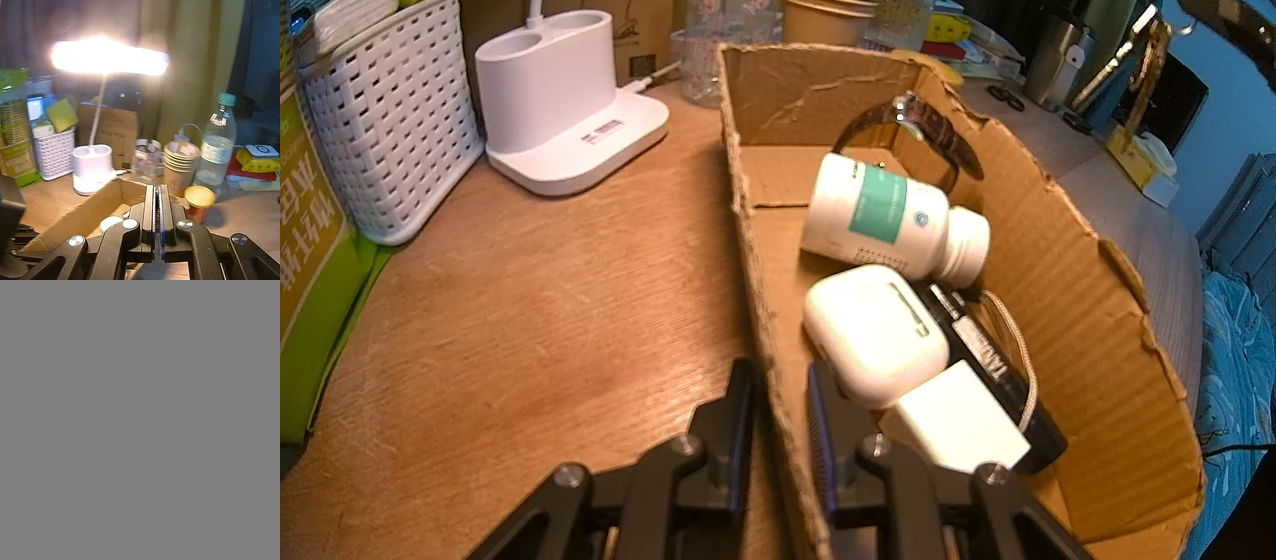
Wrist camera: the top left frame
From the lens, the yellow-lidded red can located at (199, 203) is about 27.2 cm away.
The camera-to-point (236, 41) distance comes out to 34.6 cm.
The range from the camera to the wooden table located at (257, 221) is 28.3 cm.
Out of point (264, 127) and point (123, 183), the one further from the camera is point (264, 127).
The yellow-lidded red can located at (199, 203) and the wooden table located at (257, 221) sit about 16.5 cm from each other.
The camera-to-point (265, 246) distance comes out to 22.2 cm.
